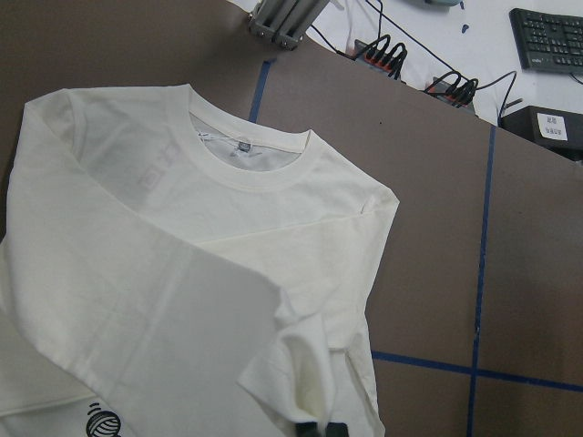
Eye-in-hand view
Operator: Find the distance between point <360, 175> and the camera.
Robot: The depth is 58.4 centimeters.
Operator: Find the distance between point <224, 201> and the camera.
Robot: The depth is 49.9 centimeters.
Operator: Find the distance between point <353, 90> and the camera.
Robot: The depth is 60.4 centimeters.
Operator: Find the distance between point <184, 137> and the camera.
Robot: The depth is 49.2 centimeters.
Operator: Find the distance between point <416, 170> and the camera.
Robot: The depth is 62.7 centimeters.
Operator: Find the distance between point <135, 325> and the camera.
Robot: The depth is 35.1 centimeters.
